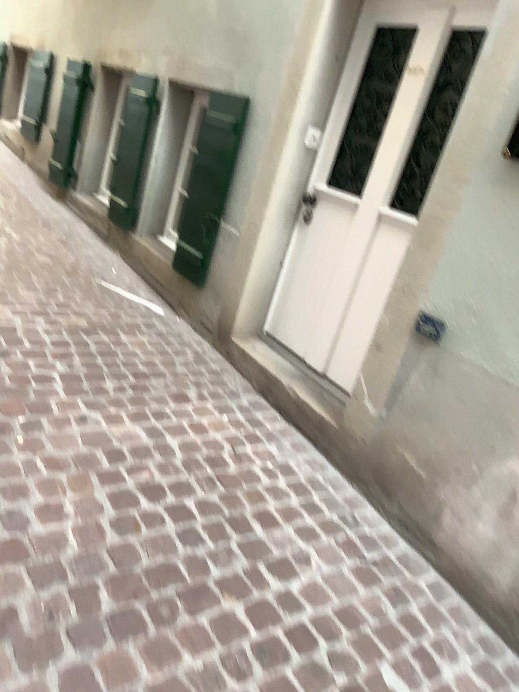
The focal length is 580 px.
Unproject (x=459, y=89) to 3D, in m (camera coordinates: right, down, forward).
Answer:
(0.73, -0.91, 2.11)

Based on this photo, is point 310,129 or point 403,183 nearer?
point 403,183

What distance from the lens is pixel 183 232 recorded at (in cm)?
336

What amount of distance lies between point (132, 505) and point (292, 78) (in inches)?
80.7

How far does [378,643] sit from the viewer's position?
1.63 m

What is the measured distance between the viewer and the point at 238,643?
1510 mm

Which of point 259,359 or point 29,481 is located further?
point 259,359

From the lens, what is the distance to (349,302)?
2699 mm

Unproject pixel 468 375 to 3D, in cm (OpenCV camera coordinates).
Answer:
(71, 13, 196)

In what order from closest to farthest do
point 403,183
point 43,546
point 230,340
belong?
point 43,546 < point 403,183 < point 230,340

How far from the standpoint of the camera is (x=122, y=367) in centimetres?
265

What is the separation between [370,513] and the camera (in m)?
2.21

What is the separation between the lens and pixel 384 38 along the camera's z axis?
258 cm

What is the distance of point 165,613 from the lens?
4.99 feet

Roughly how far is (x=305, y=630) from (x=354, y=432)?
92cm

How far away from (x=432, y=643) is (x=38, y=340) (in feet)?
6.49

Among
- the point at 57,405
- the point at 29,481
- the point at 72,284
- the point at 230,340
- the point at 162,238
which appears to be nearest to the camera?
the point at 29,481

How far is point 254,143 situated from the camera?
2.90 meters

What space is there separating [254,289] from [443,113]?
1269 millimetres

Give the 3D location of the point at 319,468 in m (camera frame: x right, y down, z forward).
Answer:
(0.25, 0.54, 2.42)

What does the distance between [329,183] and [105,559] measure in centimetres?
200

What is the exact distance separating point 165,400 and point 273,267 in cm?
96

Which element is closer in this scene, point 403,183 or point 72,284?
point 403,183
